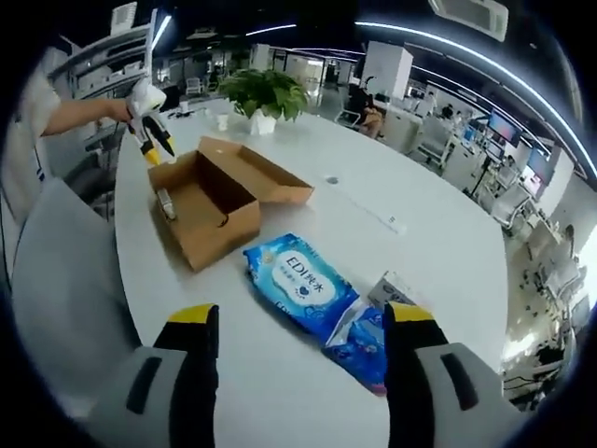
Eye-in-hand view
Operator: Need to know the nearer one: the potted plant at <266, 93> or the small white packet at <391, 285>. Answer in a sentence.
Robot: Checking the potted plant at <266, 93> against the small white packet at <391, 285>, the one with less depth is the small white packet.
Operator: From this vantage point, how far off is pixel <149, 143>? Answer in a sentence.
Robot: The z-distance from the camera to pixel <149, 143> is 0.314 meters.
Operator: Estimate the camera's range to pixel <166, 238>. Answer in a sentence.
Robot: In this image, the depth of pixel <166, 238> is roughly 0.351 meters.
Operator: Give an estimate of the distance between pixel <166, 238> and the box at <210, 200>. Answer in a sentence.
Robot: Taking depth into account, pixel <166, 238> and the box at <210, 200> are 0.148 meters apart.
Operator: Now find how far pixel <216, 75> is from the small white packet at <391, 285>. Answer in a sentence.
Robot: The segment joining the small white packet at <391, 285> and pixel <216, 75> has a length of 7.034 meters.
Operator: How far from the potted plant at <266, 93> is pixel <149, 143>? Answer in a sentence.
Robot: The potted plant at <266, 93> lies at a distance from pixel <149, 143> of about 0.496 meters.
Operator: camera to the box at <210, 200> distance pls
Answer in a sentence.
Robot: The box at <210, 200> has a depth from the camera of 0.451 meters.
